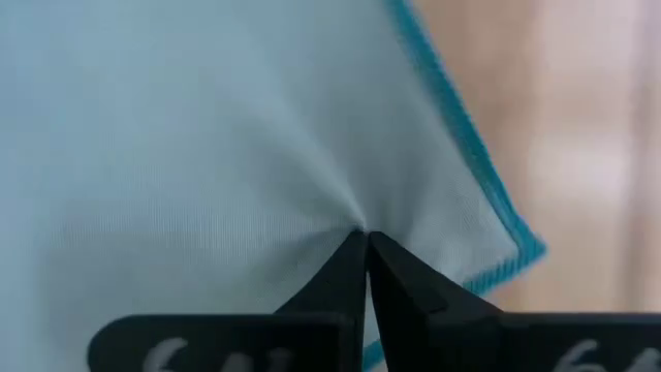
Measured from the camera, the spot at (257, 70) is 10 centimetres away.
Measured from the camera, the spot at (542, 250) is 12 centimetres away.
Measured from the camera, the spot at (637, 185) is 12 centimetres away.
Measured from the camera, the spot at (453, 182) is 11 centimetres away.
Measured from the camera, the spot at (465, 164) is 11 centimetres away.
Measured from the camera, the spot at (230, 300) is 10 centimetres away.
